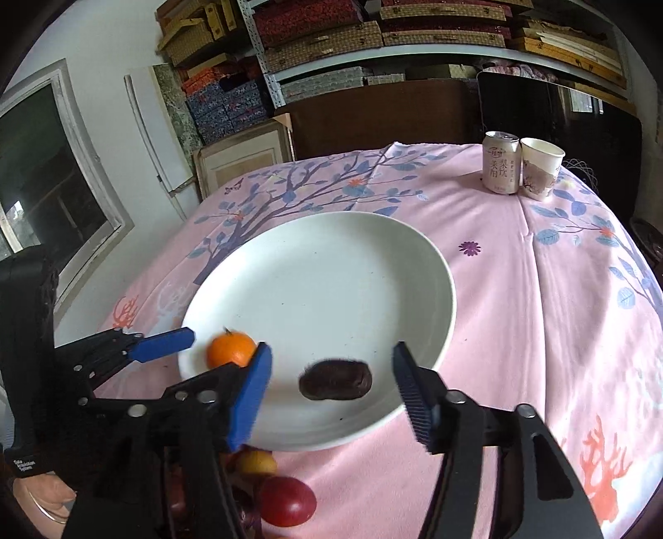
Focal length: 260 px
[request] What's the depth to the pale drink can at pixel [500, 163] (centimeters)? Tell me briefly.
[reply] About 28.1 cm.
[request] Estimate the distance from the camera to the point at [298, 404]. Report lengths in centimeters. Tell me briefly.
[reply] It's 17.7 cm away.
[request] How far is the pale drink can at pixel [500, 163] away from the point at [167, 121] (centimeters)? Tell me briefly.
[reply] Roughly 161.2 cm in a straight line.
[request] Range to the point at [516, 272] (centimeters)? Tell me briefly.
[reply] I'd say 21.2 cm.
